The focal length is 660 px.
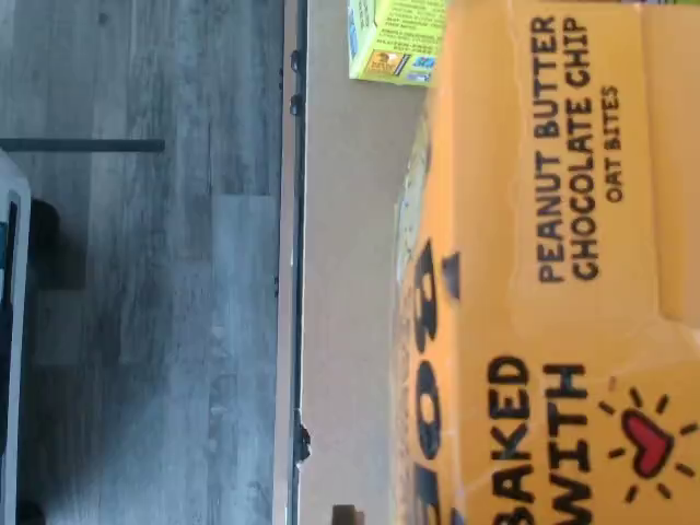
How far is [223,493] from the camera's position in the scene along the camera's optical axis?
0.90 metres

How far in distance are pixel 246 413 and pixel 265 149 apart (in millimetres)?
386

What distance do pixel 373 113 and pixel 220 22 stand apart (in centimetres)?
82.4

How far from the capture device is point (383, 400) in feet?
0.84

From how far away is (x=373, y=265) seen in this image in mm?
263

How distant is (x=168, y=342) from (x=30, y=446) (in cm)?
22.3

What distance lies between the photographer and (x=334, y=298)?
10.25 inches

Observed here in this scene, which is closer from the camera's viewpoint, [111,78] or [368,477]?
[368,477]

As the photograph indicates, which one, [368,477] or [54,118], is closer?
[368,477]

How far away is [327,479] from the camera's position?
24.9 cm

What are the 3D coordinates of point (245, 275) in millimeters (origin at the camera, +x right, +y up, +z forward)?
(-165, -1, 951)

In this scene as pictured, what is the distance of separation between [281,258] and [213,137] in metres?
0.23

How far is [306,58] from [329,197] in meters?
0.06

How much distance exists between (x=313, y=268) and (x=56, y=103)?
0.85 m

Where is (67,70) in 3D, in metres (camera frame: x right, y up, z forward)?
(-0.426, 0.297, 0.969)

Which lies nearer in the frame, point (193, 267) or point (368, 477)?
point (368, 477)

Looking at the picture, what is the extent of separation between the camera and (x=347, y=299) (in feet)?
0.85

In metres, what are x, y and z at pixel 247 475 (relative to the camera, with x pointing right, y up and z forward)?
(-0.153, -0.275, 0.908)

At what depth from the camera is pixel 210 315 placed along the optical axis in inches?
36.89

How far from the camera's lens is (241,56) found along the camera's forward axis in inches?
39.34

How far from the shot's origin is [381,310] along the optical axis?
0.26m
